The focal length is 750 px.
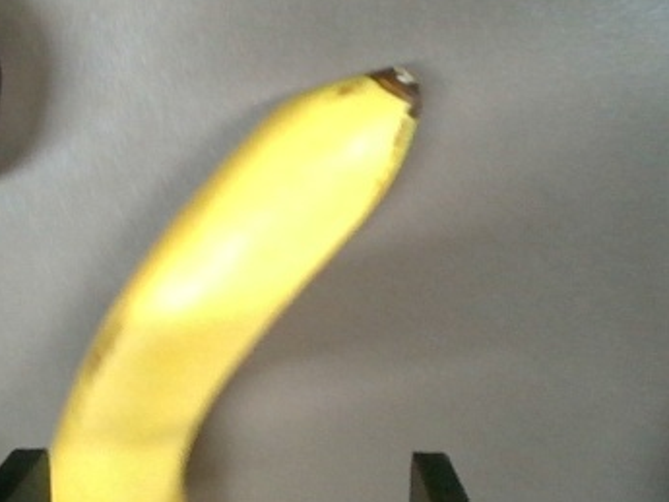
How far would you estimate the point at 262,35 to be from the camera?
0.203 meters

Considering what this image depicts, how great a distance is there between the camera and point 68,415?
192mm

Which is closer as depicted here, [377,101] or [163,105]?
[377,101]

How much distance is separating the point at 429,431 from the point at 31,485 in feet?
0.421

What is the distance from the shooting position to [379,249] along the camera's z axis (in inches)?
8.68

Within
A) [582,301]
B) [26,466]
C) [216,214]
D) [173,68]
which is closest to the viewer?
[26,466]

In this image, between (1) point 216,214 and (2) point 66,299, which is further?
(2) point 66,299

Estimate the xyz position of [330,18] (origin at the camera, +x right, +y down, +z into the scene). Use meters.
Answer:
(-0.001, -0.064, 0.203)

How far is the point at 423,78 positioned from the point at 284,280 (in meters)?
0.070

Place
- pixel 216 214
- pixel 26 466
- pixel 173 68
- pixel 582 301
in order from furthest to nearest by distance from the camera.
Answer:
pixel 582 301 → pixel 173 68 → pixel 216 214 → pixel 26 466

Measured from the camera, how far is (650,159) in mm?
217

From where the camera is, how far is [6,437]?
0.229m

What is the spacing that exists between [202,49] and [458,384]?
4.89 inches

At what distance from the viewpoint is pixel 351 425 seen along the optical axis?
234 millimetres

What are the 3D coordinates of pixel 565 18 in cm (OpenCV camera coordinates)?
(6.2, -6.3, 20.6)

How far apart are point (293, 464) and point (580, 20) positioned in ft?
0.507

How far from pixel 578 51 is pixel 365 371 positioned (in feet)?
0.360

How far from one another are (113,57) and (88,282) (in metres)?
0.066

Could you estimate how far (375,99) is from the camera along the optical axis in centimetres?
18.1

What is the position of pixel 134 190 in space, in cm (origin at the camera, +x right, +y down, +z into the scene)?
(-5.8, -1.7, 21.2)

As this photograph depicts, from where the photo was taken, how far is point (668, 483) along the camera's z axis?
0.800 feet

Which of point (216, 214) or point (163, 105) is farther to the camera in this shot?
point (163, 105)

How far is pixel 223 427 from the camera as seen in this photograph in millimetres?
232
